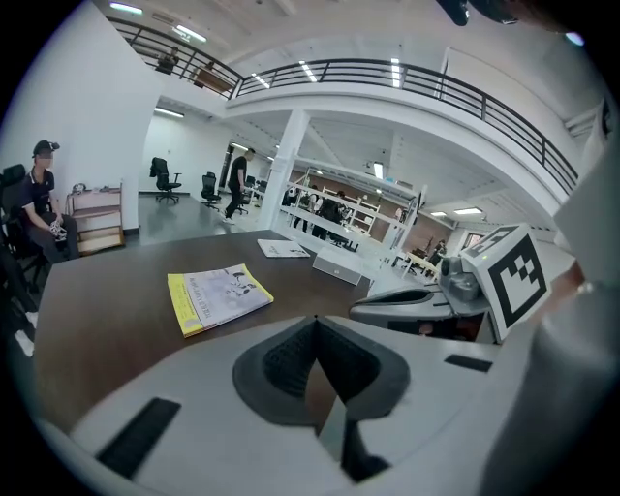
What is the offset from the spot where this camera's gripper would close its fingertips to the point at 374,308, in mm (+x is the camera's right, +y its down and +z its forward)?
(54, 12, 25)

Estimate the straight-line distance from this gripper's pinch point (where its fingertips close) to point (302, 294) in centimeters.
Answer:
44.5

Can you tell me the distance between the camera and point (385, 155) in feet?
9.766

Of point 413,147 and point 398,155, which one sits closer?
point 413,147

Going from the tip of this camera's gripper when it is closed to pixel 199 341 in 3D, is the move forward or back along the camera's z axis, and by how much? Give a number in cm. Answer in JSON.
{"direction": "forward", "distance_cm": 12.7}

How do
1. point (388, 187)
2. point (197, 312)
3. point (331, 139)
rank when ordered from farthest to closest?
point (331, 139) > point (388, 187) > point (197, 312)

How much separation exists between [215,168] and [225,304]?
554.9 cm

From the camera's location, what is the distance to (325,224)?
7.452 ft

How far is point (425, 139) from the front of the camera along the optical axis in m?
1.407

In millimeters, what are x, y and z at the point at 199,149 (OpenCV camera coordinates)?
(-3459, -2878, 3301)

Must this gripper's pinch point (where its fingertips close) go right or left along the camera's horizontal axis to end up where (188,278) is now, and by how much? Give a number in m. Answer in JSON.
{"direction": "left", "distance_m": 0.400}

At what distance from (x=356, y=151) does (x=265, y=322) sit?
4283 mm

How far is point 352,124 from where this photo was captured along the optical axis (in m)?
2.282

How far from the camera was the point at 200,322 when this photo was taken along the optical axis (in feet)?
0.891

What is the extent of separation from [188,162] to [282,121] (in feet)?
9.920

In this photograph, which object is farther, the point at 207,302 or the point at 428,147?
the point at 428,147

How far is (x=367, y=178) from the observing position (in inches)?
71.34

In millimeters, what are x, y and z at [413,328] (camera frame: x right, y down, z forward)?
(90, 76, 105)

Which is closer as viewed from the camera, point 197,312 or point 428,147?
point 197,312

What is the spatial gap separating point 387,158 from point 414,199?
2.041m

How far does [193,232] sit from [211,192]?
251.8cm

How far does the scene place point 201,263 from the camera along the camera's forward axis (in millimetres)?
467

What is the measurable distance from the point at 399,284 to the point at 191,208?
18.621ft

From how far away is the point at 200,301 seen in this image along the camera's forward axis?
1.054 feet

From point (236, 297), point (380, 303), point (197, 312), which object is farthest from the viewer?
point (236, 297)

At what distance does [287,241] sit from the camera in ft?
3.129

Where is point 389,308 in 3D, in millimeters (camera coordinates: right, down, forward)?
(75, 63, 126)
